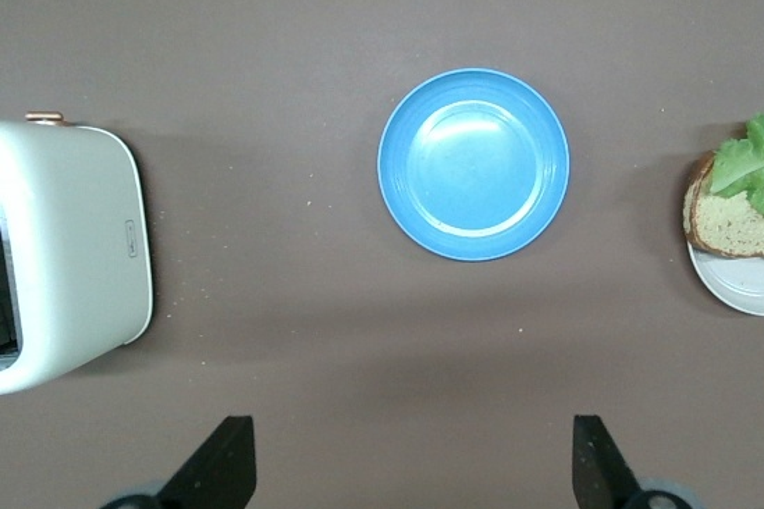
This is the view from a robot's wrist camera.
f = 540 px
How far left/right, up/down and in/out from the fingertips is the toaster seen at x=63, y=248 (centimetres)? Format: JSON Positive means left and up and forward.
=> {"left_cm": 30.8, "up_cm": 1.7, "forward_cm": 27.7}
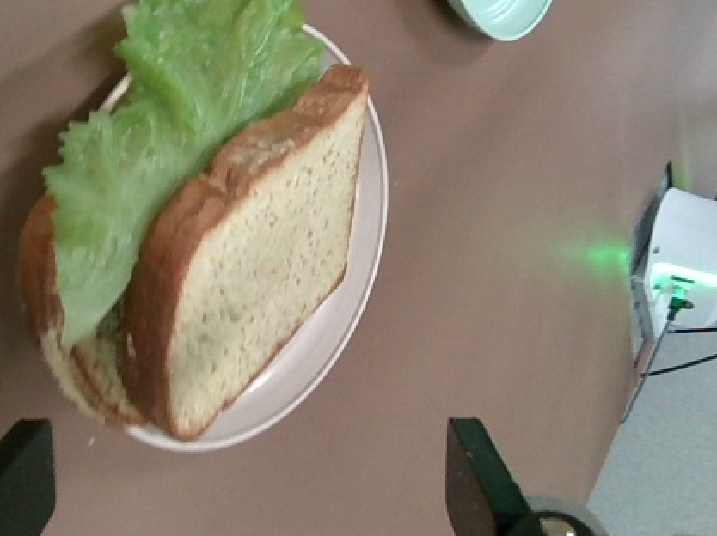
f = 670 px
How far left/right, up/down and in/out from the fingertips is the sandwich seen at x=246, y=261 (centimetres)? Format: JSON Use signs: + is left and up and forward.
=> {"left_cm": 0.7, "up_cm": 2.5, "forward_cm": 8.5}
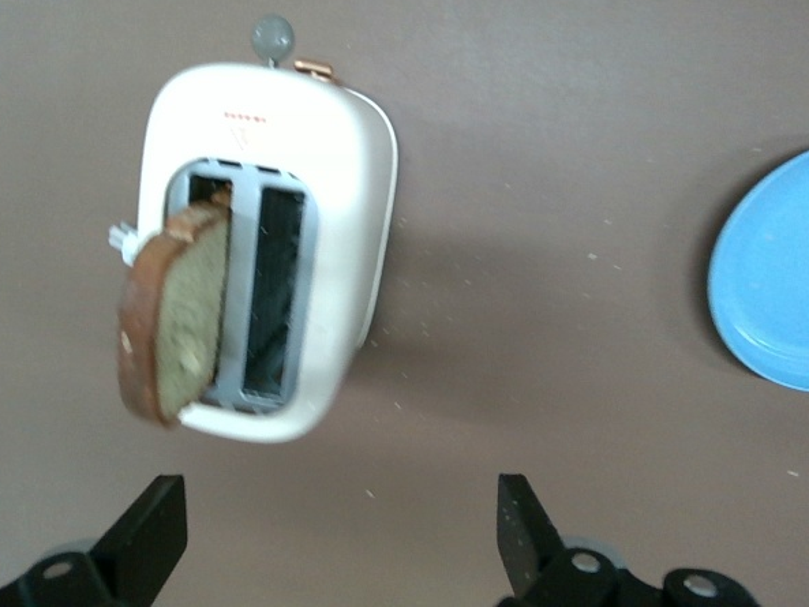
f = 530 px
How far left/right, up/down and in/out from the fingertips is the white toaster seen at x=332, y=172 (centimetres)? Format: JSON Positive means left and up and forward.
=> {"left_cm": 1.3, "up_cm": 11.1, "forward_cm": 12.1}
